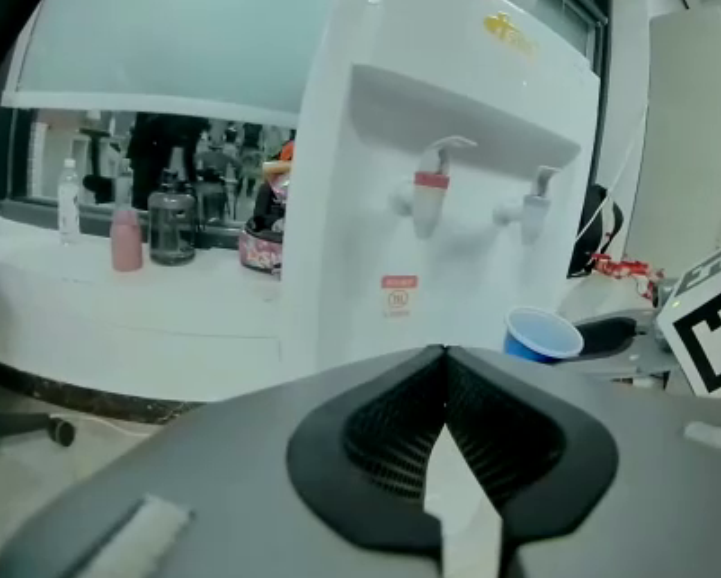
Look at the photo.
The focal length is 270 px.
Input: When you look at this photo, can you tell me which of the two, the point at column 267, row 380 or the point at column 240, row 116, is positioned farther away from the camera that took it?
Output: the point at column 240, row 116
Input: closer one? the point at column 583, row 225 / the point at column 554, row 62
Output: the point at column 554, row 62
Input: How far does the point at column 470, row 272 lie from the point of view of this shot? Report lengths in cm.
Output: about 25.6 centimeters
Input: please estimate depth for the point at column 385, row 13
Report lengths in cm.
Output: about 12.1 centimeters
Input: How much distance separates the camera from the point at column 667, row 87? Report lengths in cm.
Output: about 47.9 centimeters
